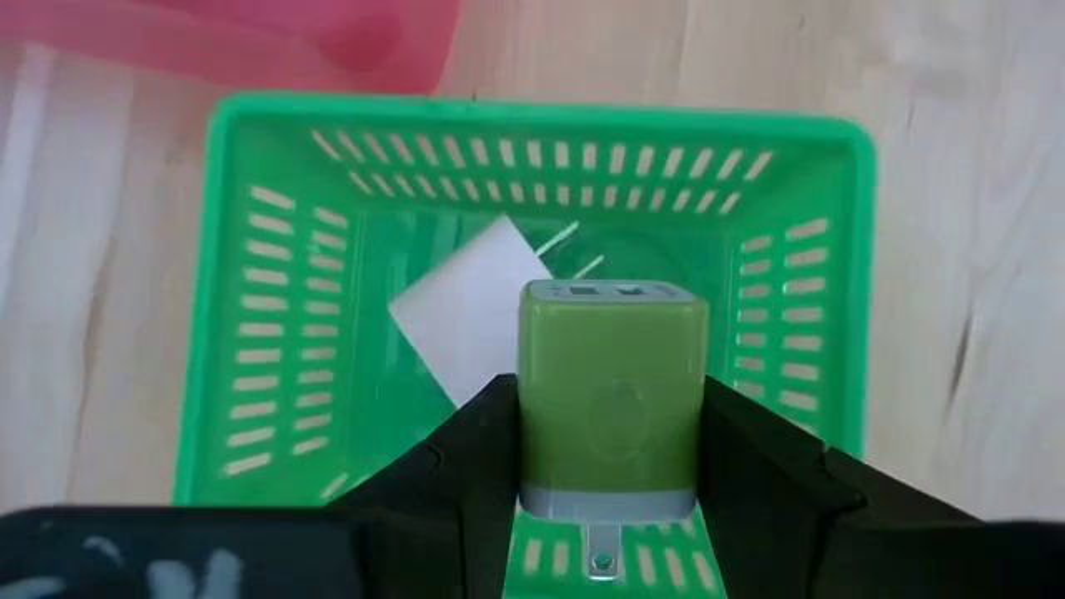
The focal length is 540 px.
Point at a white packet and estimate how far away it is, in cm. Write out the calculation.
Position in the image: (475, 308)
Edge pixels: (422, 358), (544, 266)
Span in the image = sqrt((544 - 422)^2 + (358 - 266)^2) = 153 px
Real span: about 4.1 cm
Depth = focal length * real span / span in the image = 540 * 4.1 / 153 = 14.5 cm
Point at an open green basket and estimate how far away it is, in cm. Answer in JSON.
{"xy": [273, 300], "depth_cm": 14.4}
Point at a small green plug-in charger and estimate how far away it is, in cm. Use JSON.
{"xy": [611, 396], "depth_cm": 8.6}
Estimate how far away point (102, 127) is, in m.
0.190
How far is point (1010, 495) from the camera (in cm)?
16.4
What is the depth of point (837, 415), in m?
0.118
